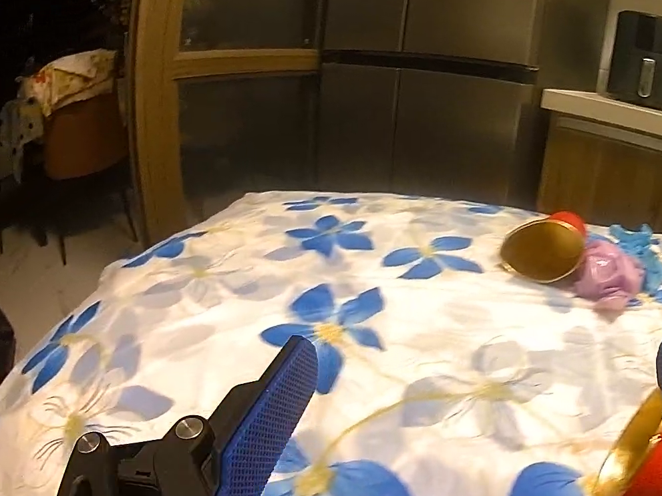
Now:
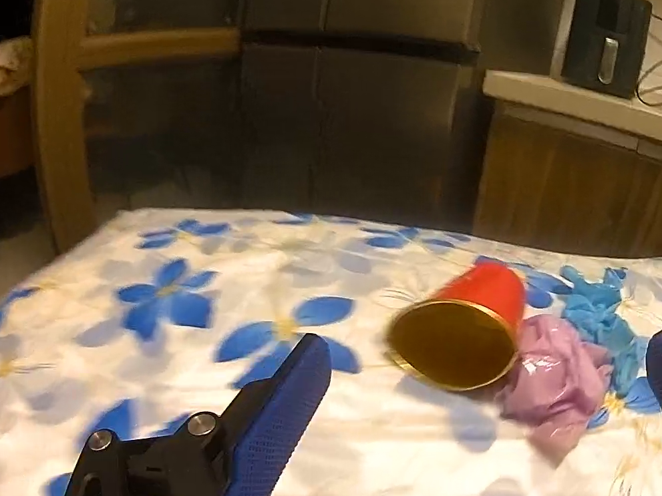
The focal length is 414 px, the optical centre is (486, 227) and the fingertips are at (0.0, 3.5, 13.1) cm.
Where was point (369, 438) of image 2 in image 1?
[495, 301]
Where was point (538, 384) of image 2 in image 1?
[597, 273]
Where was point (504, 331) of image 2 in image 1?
[578, 242]
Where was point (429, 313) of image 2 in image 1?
[530, 233]
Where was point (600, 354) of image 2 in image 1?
[637, 263]
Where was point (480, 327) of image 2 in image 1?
[562, 239]
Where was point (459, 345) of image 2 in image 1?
[547, 255]
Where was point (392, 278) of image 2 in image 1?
[493, 229]
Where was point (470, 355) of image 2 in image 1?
[554, 261]
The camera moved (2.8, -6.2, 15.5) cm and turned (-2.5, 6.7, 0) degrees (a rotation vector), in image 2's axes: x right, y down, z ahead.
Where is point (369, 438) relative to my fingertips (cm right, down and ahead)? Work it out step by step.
Match in image 1: (495, 301)
Lens distortion: too large to triangulate
Depth ≈ 19.0 cm
Right of the camera ≈ -6.1 cm
Down from the camera ≈ 11.1 cm
From the fingertips = (right, down, depth) − fingertips = (-6.1, 11.1, 19.0) − (0.0, 3.5, 13.1) = (-6.1, 7.6, 5.9) cm
Is that point where the fingertips would close? no
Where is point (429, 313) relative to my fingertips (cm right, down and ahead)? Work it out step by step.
Match in image 1: (530, 233)
Lens distortion: small
With the camera's turn undone = (530, 233) rotated by (2.5, -6.7, 0) degrees = (481, 215)
Disparity in y = 215 − 313 = -98 px
Pixels from centre = 215 − 227 = -12 px
Depth = (focal length × move down − pixels from centre × move ahead) / disparity = (414 × (-6.2) − (-12) × 15.5) / (-98) = (-2566.8 − (-186)) / (-98) = -2380.8 / (-98) = 24.3 cm
Right of the camera ≈ -3.4 cm
Down from the camera ≈ 5.2 cm
From the fingertips = (right, down, depth) − fingertips = (-3.4, 5.2, 24.3) − (0.0, 3.5, 13.1) = (-3.4, 1.7, 11.2) cm
Is that point where the fingertips would close? no
